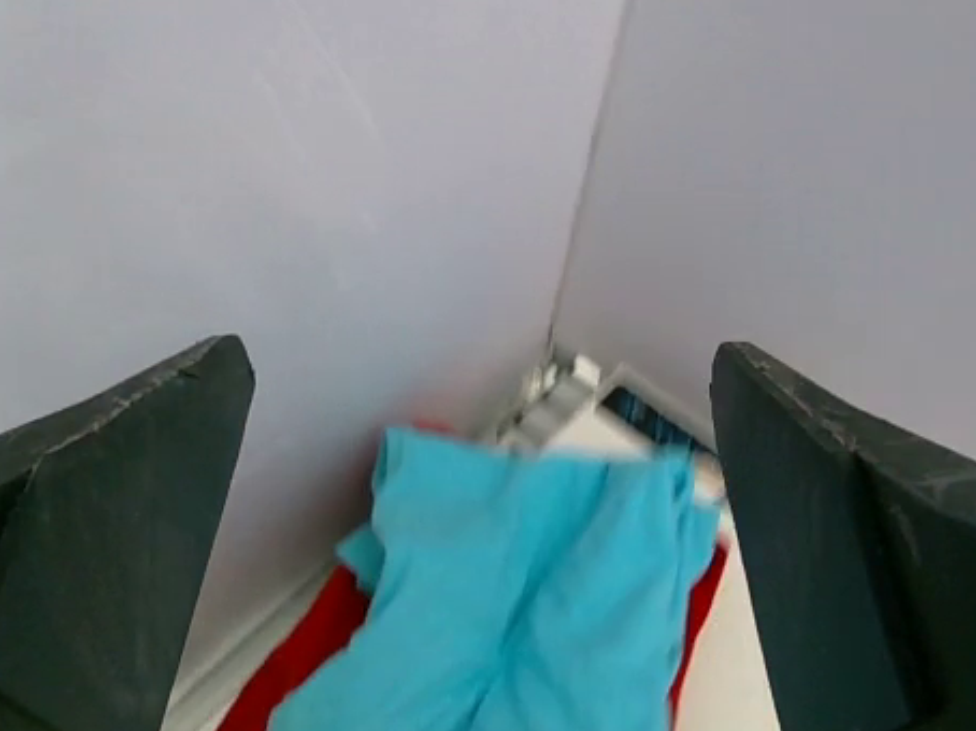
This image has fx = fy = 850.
[request] If we only count the gripper's forward direction, how far is the teal cloth at (519, 641) from the fingertips in centimeters? Use a full sentence.
[reply] The fingertips would draw level with the teal cloth at (519, 641) after a forward move of 3 cm.
[request] Give the lateral move that would center the gripper on the teal cloth at (519, 641). Measure in centimeters. Use a full sentence.
[reply] To be in line with the teal cloth at (519, 641), the fingertips should slide 1 cm to the right.
